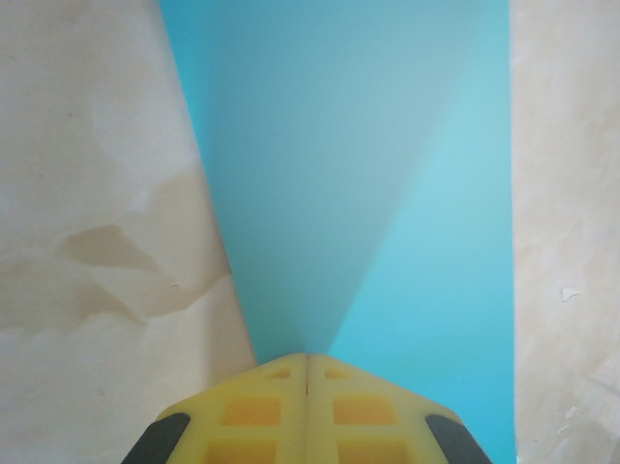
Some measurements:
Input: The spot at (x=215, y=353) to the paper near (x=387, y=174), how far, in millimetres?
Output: 59
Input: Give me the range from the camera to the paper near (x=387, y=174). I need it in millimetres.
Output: 97
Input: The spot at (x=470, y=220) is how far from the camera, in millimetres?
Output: 118
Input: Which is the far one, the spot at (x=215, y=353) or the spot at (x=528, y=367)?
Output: spot at (x=528, y=367)
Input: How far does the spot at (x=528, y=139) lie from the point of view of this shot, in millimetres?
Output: 125
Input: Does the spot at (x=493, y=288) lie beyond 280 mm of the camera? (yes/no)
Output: no
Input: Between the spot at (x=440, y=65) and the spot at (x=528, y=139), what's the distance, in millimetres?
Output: 48
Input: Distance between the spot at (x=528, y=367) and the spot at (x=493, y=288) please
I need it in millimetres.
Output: 52
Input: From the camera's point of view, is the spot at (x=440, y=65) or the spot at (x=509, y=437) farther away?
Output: spot at (x=509, y=437)
